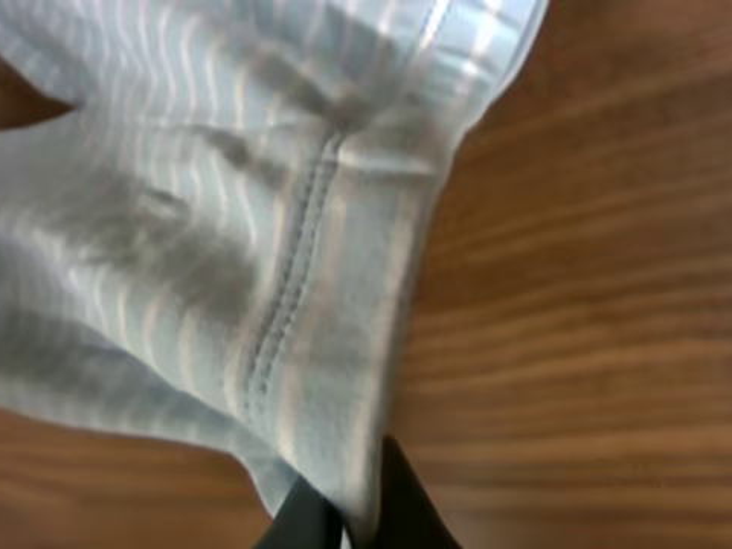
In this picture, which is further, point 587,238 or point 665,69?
point 587,238

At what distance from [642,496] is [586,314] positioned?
74 millimetres

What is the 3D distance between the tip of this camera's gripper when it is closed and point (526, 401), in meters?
0.092

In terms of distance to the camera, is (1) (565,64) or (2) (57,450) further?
(2) (57,450)

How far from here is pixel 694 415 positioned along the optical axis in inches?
5.80

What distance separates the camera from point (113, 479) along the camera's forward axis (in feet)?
1.074

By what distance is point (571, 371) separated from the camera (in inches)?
6.16

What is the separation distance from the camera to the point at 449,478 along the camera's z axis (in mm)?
200

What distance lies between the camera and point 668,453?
0.157 meters

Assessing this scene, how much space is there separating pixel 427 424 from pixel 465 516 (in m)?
0.050

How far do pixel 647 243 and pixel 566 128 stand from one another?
38 mm

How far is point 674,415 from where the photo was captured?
15.0cm

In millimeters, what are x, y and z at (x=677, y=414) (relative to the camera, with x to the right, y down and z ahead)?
(95, 42, 149)

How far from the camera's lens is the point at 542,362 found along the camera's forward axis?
15.9cm

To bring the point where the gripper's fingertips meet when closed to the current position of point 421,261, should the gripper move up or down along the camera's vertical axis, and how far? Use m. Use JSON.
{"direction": "up", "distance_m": 0.039}

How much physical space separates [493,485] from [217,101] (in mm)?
172

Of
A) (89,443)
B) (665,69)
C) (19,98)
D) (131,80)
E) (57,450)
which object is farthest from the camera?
(57,450)

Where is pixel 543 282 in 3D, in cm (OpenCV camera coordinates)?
(5.3, 0.2, 14.7)

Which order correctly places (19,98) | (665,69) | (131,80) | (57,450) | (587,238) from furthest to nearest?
1. (57,450)
2. (19,98)
3. (131,80)
4. (587,238)
5. (665,69)

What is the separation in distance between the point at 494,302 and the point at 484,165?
1.73 inches

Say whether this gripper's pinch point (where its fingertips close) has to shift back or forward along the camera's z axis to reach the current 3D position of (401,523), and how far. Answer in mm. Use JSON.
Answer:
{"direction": "back", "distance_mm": 35}

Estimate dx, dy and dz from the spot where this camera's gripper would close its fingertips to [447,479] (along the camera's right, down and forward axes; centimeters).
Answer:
(3.3, 4.9, 10.6)

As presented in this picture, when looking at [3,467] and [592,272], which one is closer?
[592,272]

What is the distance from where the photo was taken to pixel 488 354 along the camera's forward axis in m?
0.166

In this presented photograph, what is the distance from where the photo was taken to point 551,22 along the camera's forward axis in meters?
0.116

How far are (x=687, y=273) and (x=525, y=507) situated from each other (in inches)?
4.40

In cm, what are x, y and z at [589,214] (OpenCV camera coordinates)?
(6.0, -1.6, 13.3)
